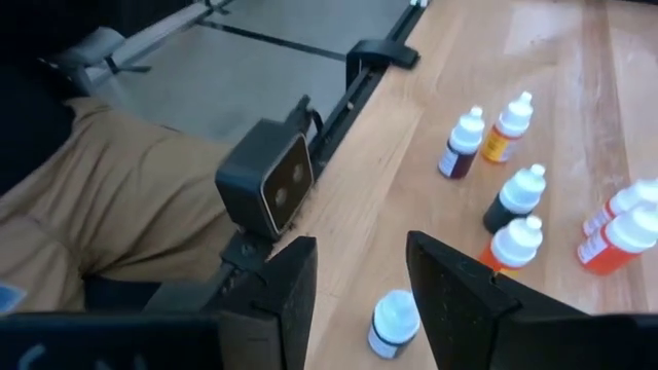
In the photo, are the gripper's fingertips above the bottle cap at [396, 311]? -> Yes.
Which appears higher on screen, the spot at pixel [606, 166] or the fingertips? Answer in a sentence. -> In the 2D image, the spot at pixel [606, 166] appears higher than the fingertips.
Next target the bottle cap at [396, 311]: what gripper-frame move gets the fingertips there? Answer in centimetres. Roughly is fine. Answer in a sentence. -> It's 1 centimeter right, 3 centimeters down and 1 centimeter forward.
